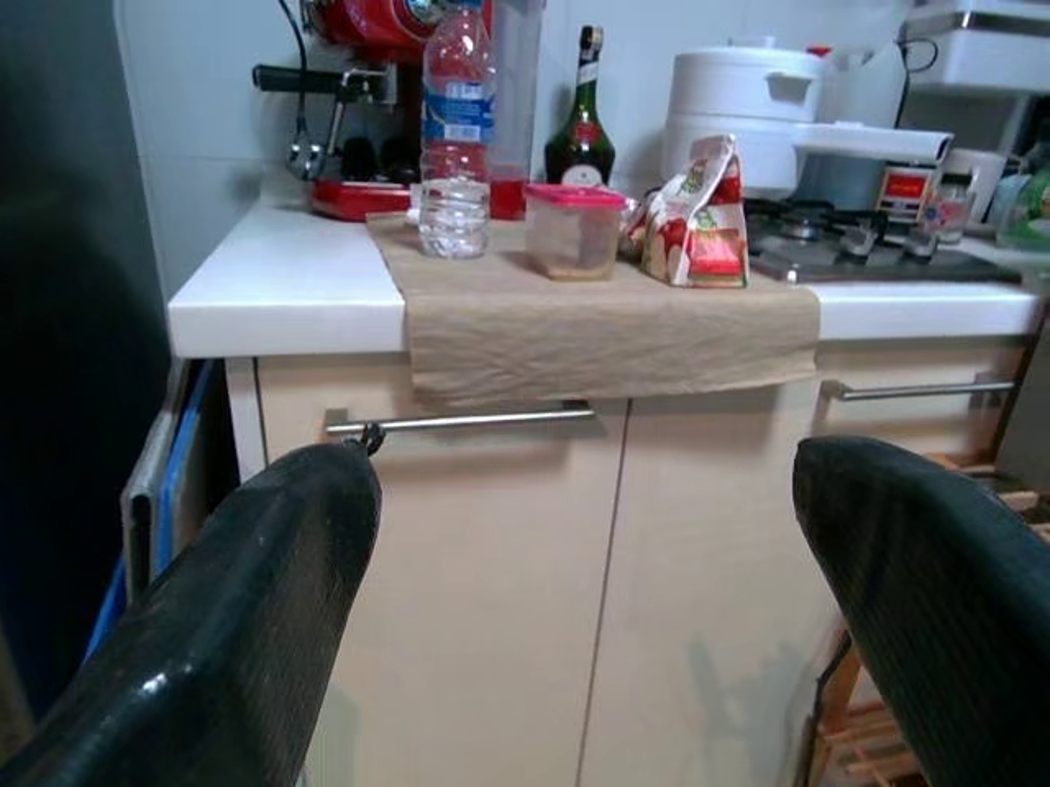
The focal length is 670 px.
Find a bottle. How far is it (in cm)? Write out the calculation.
Pixel: (456, 66)
Endpoints: (421, 128), (490, 130)
Span in pixels = √((490 - 421)² + (130 - 128)²) = 69 px
True span ≈ 5.7 cm
Distance = focal length × true span / span in pixels = 670 × 5.7 / 69 = 55.3 cm
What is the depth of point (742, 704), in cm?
75.3
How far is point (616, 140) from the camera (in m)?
0.99
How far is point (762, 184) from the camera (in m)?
0.82
